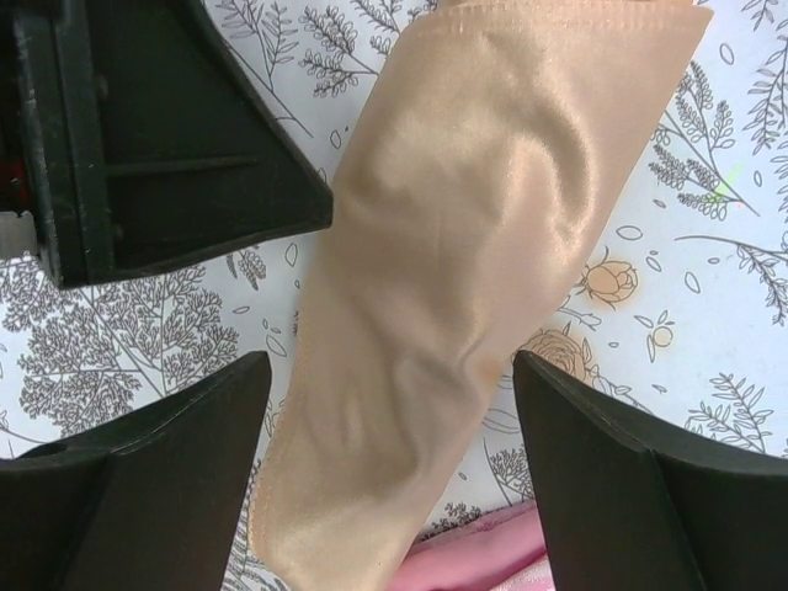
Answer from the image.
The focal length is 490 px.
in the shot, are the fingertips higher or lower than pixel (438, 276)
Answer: The fingertips are lower in the shot.
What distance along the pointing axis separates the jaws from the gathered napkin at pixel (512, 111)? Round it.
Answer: It's 0.06 meters.
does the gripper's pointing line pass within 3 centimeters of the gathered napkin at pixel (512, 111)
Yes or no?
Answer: no
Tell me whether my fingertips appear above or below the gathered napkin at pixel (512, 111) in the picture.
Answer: The fingertips appear below the gathered napkin at pixel (512, 111) in the picture.
